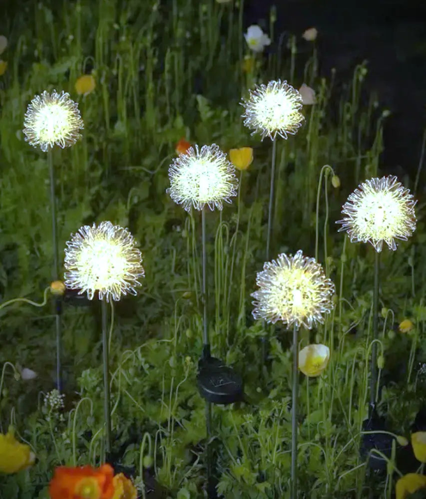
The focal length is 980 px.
What would you say the width of the dandelion-shaped light head at <293, 292> is? Use a full sentence.
=> Edge to edge, the dandelion-shaped light head at <293, 292> spans 0.4 feet.
Which is closer to the camera if you compare the garden solar light at <45, 134> and the dandelion-shaped light head at <293, 292>? Use a full sentence.
=> Depth-wise, of the garden solar light at <45, 134> and the dandelion-shaped light head at <293, 292>, the nearer is the dandelion-shaped light head.
